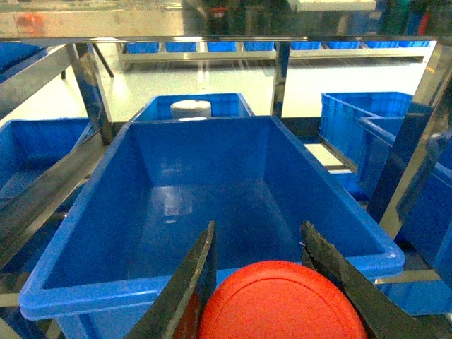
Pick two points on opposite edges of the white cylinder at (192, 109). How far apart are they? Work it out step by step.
Actual size ≈ 13.8 cm
Opposite edges: (170, 109), (210, 109)
Apparent size = 210 - 170 = 40 px
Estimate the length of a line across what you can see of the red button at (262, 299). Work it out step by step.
Actual size ≈ 3.4 cm
Opposite edges: (211, 299), (347, 299)
Apparent size = 347 - 211 = 136 px
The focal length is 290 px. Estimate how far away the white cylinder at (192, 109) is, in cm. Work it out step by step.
Distance = focal length × actual size / apparent size = 290 × 13.8 / 40 = 100.0 cm
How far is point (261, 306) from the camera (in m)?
0.07
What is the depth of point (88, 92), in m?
0.98
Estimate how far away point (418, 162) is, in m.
0.35
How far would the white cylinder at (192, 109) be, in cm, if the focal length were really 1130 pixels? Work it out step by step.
Distance = focal length × actual size / apparent size = 1130 × 13.8 / 40 = 389.9 cm
